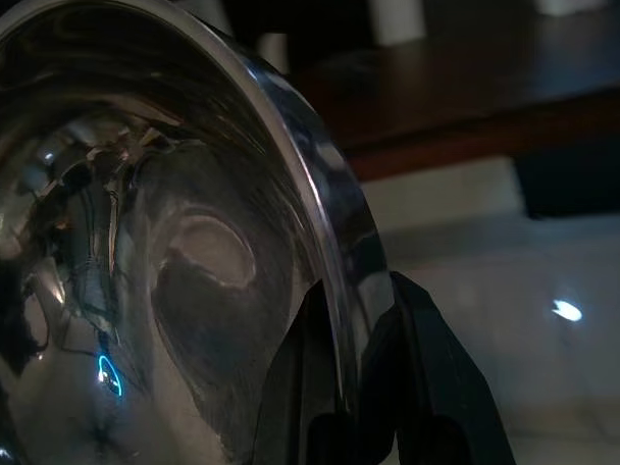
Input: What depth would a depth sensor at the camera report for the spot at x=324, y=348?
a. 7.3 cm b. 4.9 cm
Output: a
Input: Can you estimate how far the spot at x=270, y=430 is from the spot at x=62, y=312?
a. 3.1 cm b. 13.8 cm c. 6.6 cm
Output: b
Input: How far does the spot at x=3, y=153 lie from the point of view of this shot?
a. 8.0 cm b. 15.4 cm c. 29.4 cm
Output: b
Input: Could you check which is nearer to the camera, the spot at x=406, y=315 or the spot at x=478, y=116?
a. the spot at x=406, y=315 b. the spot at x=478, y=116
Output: a
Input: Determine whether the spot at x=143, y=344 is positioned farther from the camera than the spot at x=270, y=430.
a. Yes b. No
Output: a
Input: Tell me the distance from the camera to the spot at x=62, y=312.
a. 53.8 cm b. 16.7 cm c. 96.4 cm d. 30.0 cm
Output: b
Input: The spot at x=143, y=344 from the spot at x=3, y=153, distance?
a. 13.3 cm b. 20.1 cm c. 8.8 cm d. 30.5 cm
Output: c
